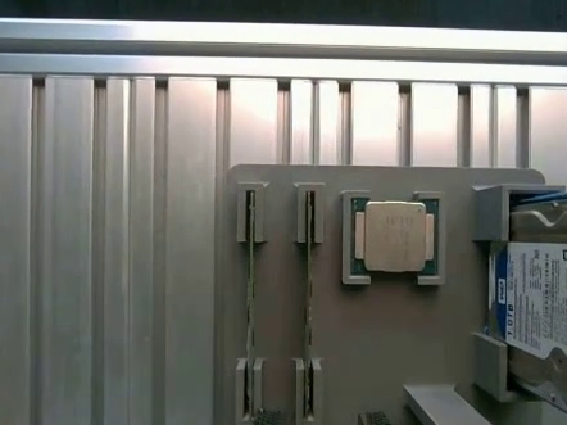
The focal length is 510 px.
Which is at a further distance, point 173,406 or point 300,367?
point 173,406

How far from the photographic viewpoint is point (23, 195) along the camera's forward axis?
0.331 metres

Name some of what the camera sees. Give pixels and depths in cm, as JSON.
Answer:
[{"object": "square metal-capped processor", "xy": [391, 238], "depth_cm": 30.9}, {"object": "ribbed aluminium table", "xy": [55, 284], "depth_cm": 32.8}, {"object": "ram", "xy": [307, 303], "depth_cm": 31.6}, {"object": "boxy silver hard drive", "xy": [561, 308], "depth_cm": 23.4}, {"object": "flat grey tray", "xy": [427, 361], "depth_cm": 32.0}]

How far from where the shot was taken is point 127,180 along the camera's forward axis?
1.097ft

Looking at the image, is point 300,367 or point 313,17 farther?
point 313,17

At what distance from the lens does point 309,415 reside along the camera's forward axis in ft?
0.979

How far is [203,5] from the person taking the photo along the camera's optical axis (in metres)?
1.194

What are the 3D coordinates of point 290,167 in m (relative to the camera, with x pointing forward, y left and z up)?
(0.328, -0.005, 0.029)

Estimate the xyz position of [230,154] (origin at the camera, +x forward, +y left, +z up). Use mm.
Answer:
(334, 35, 37)

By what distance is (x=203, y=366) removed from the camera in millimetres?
325

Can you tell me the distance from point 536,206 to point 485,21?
3.680 ft

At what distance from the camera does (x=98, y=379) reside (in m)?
0.325

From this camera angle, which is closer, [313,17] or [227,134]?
[227,134]

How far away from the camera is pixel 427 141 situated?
33.5 cm

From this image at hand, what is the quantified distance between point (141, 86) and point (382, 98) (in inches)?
6.24

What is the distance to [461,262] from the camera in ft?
1.061

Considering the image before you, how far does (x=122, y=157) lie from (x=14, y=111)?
2.98 inches

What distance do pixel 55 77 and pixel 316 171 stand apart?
180 mm
